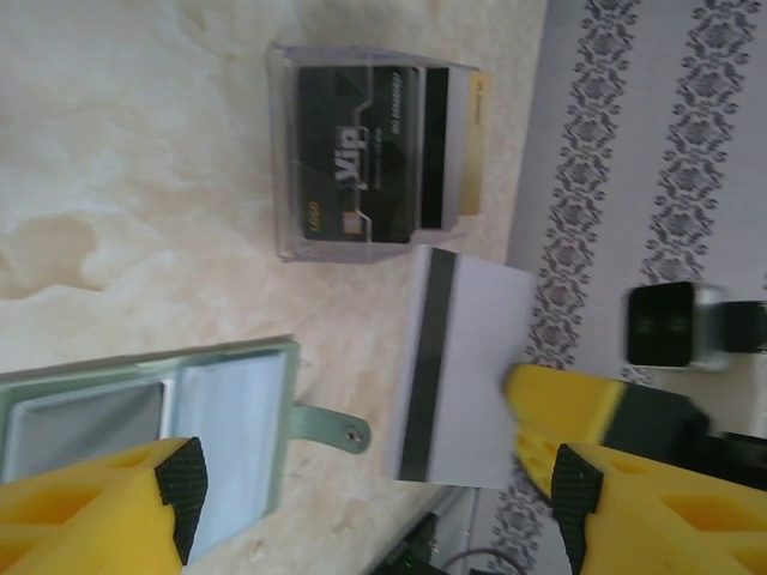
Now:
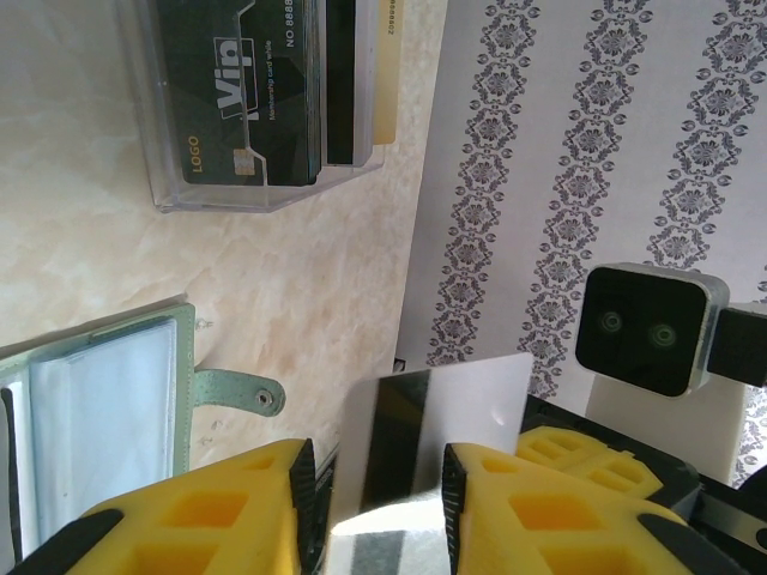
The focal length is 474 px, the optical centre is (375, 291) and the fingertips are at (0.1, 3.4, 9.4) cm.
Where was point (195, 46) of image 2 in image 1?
[322, 133]
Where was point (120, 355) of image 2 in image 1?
[242, 374]
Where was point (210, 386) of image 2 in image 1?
[305, 422]
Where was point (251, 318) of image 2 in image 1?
[344, 367]
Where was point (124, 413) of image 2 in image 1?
[237, 427]
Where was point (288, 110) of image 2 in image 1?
[390, 181]
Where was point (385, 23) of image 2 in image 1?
[472, 116]
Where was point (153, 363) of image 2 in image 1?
[265, 388]
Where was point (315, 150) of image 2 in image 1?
[411, 214]
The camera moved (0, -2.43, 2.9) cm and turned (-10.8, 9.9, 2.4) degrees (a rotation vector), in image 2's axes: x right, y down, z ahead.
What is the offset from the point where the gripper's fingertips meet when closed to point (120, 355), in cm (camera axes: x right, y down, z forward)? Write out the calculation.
Same point in image 1: (242, 374)
Lens distortion: small
Corrected for the turn = (242, 374) rotated by (10.8, -9.9, -2.4) degrees = (153, 294)
Disparity in y = 294 − 355 = -61 px
Pixels from centre = 294 − 291 = 3 px
Depth = (focal length × move down − pixels from centre × move ahead) ÷ disparity = (474 × (-2.43) − 3 × 2.9) ÷ (-61) = (-1151.82 − 8.7) ÷ (-61) = -1160.52 ÷ (-61) = 19.0 cm
Right of the camera ≈ -10.4 cm
Down from the camera ≈ 2.6 cm
Offset = (right, down, depth) − fingertips = (-10.4, 2.6, 19.0) − (0.1, 3.4, 9.4) = (-10.5, -0.8, 9.6) cm
Between the fingers? no
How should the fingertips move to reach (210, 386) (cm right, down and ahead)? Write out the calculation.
Same point in image 1: (305, 422)
Lens distortion: small
Corrected for the turn = (305, 422) rotated by (10.8, -9.9, -2.4) degrees = (226, 337)
Disparity in y = 337 − 386 = -49 px
Pixels from centre = 337 − 291 = 46 px
Depth = (focal length × move down − pixels from centre × move ahead) ÷ disparity = (474 × (-2.43) − 46 × 2.9) ÷ (-49) = (-1151.82 − 133.4) ÷ (-49) = -1285.22 ÷ (-49) = 26.2 cm
Right of the camera = (x − centre x) × depth ÷ focal length = (210 − 375) × 26.2 ÷ 474 = -9.1 cm
Down from the camera = (y − centre y) × depth ÷ focal length = (386 − 291) × 26.2 ÷ 474 = 5.3 cm
Offset = (right, down, depth) − fingertips = (-9.1, 5.3, 26.2) − (0.1, 3.4, 9.4) = (-9.2, 1.9, 16.8) cm
Between the fingers? no
